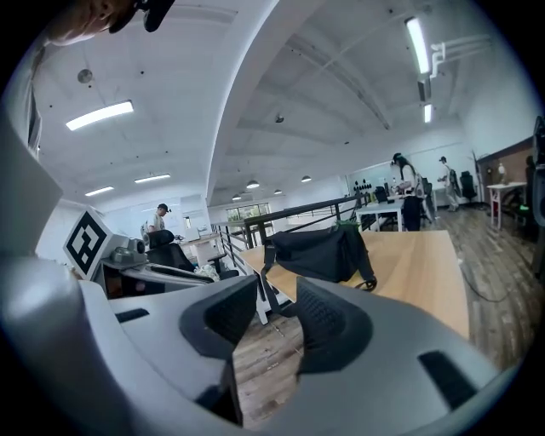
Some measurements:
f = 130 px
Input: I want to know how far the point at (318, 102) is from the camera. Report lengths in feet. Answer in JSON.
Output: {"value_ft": 8.8}
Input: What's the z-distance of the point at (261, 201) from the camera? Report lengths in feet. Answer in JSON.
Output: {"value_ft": 24.1}
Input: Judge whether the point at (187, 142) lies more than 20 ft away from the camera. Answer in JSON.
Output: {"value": false}
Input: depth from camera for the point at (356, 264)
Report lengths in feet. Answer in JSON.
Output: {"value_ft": 1.2}
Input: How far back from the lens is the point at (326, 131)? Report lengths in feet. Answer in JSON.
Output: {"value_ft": 13.7}
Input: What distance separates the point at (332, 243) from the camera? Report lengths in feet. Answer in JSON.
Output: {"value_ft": 1.3}
